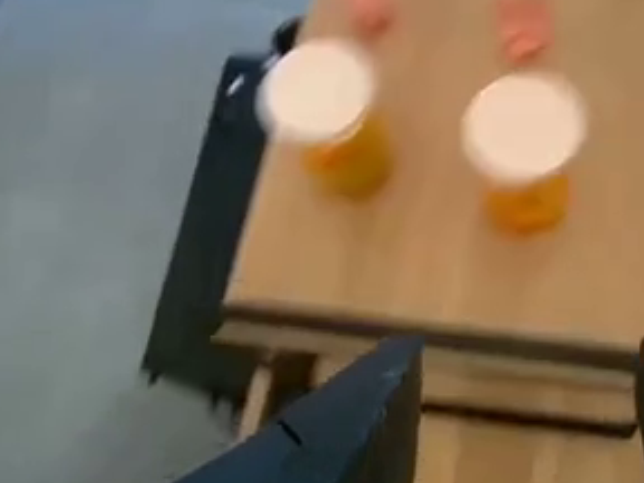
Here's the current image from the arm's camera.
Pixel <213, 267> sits 0.889 meters from the camera.
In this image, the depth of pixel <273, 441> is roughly 0.073 meters.
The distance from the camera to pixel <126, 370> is 1.400 meters.
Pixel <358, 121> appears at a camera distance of 0.308 meters.
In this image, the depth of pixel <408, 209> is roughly 0.348 meters.
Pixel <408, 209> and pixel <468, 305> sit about 0.058 meters from each other.
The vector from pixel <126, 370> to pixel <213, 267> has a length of 0.593 meters.
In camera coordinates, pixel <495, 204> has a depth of 0.314 meters.
